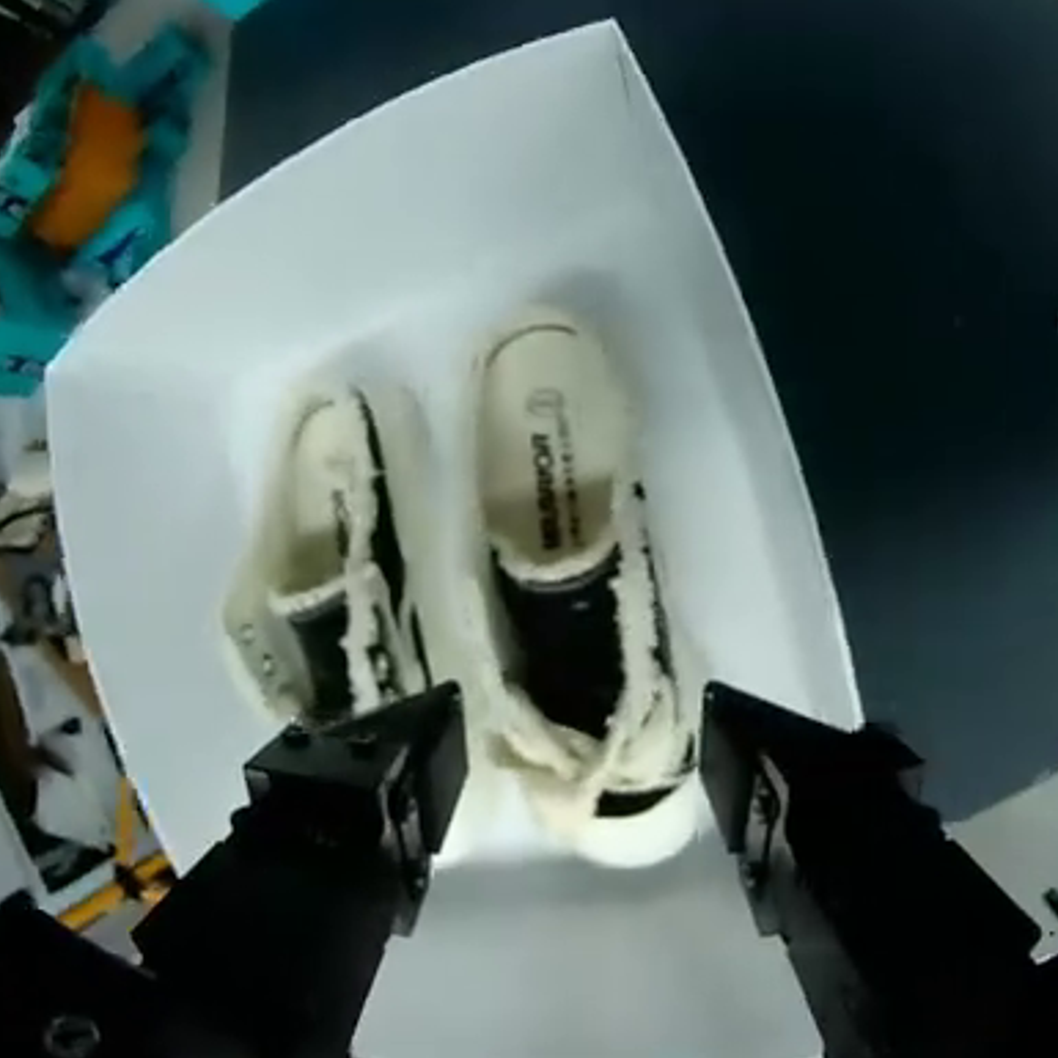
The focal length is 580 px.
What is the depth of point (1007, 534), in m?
0.243
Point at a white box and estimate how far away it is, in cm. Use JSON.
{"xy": [526, 179], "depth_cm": 22.3}
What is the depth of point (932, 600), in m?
0.252
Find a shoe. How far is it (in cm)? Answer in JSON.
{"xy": [594, 718], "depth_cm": 21.5}
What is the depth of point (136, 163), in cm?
106.7
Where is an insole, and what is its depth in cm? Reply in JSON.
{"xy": [550, 394], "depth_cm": 25.1}
